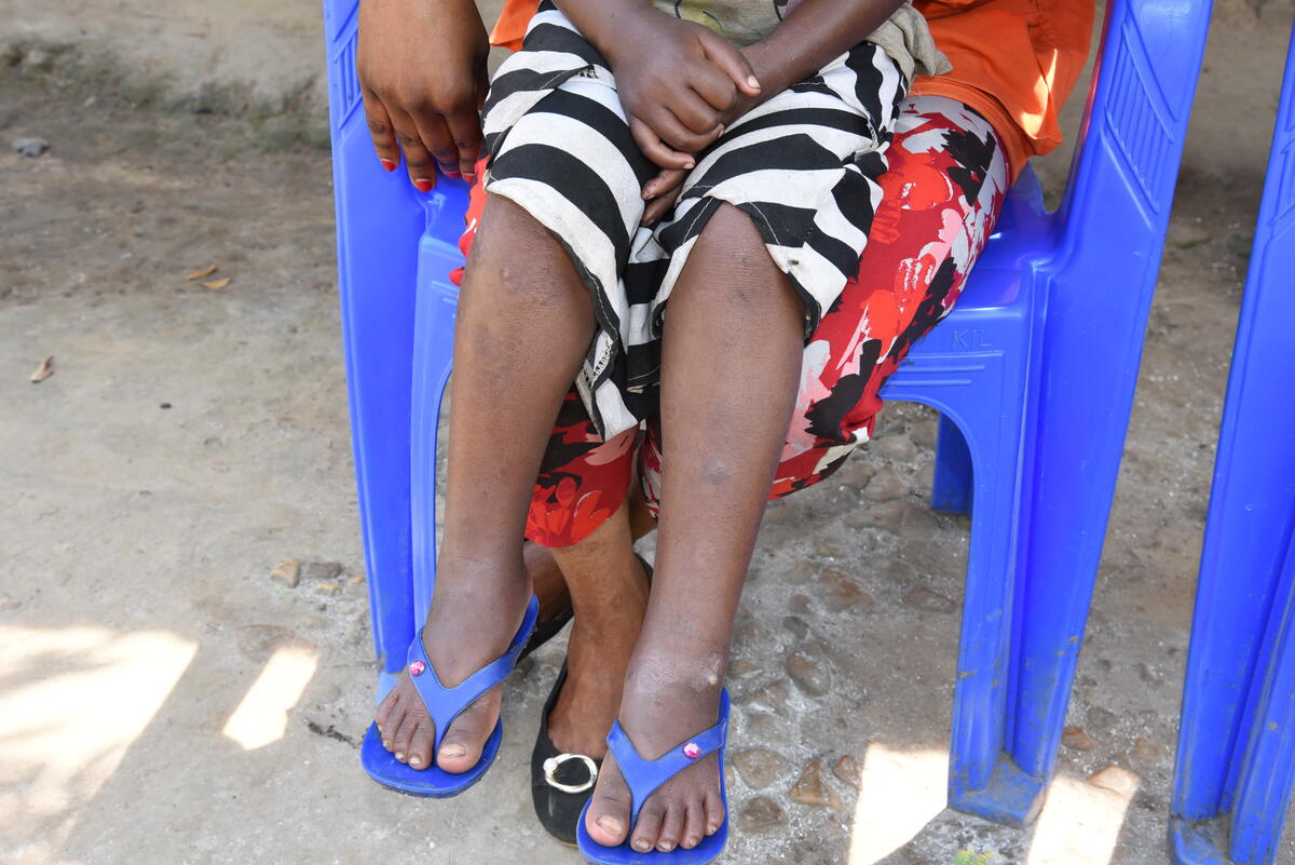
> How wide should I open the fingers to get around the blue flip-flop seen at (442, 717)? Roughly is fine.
Roughly 7cm
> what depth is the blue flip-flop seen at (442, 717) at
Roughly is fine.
Roughly 116cm
